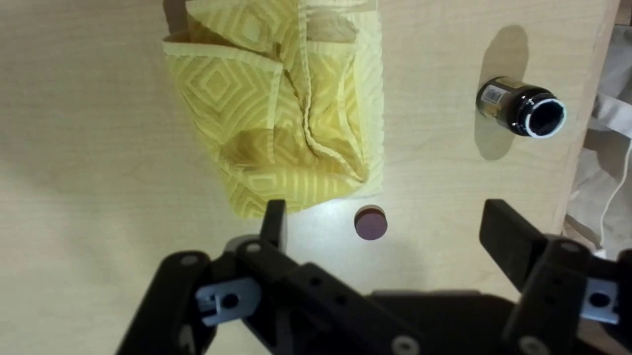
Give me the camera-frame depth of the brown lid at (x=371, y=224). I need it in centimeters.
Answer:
about 44.5 cm
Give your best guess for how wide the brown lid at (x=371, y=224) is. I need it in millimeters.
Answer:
about 40 mm
